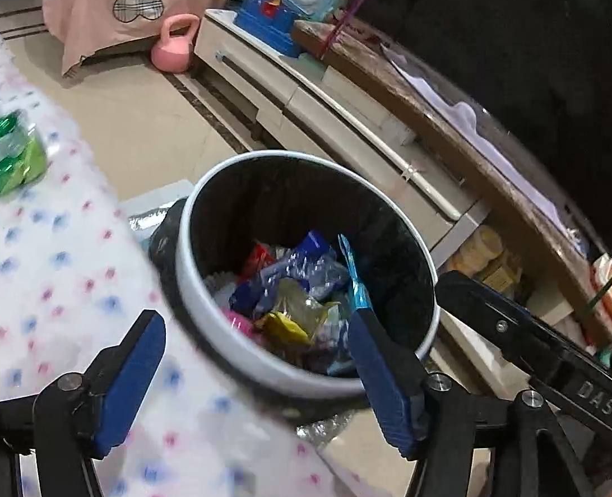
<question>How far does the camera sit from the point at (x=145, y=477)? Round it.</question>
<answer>About 14 centimeters</answer>
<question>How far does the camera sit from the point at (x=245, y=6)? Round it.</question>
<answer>About 99 centimeters</answer>
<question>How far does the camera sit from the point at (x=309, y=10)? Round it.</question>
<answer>About 97 centimeters</answer>
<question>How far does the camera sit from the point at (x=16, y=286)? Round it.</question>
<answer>About 15 centimeters</answer>
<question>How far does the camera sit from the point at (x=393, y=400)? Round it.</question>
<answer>About 8 centimeters</answer>
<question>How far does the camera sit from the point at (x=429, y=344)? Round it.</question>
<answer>About 22 centimeters</answer>
